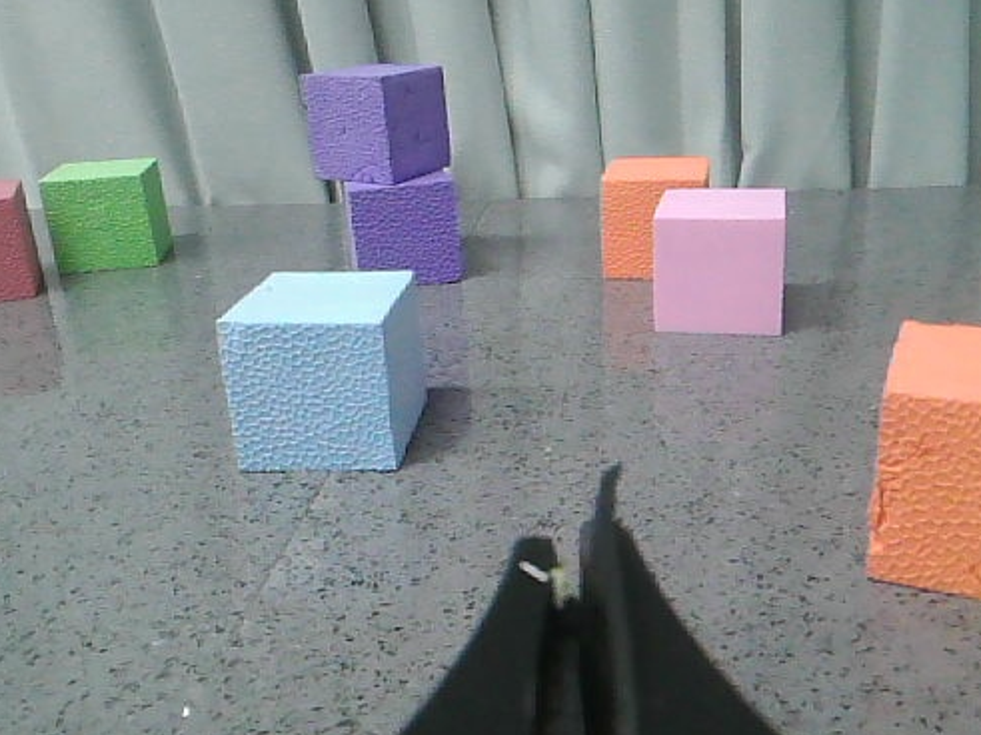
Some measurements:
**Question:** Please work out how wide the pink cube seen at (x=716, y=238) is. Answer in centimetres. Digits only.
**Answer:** 6.1

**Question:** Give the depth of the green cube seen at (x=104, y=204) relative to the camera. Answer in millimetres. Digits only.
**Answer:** 615

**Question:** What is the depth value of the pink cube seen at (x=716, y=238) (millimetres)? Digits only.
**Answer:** 463

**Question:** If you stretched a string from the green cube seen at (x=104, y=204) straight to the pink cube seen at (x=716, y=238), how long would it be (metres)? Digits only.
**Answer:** 0.388

